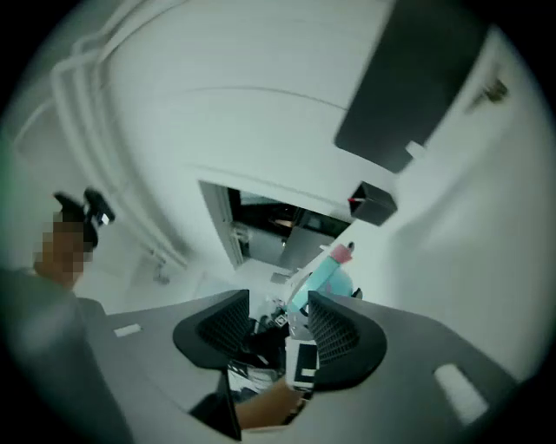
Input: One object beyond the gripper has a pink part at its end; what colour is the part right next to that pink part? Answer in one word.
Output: Teal
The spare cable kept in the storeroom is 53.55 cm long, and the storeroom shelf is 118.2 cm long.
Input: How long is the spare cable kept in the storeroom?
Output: 53.55 cm
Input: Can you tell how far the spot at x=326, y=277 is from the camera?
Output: 17.7 cm
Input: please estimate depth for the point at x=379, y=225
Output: 36.2 cm
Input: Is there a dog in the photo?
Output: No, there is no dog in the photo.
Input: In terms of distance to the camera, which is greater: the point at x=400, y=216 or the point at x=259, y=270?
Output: the point at x=259, y=270
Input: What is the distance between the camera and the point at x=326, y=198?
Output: 73.2 cm
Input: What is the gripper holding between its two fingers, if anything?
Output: Nothing that can be seen
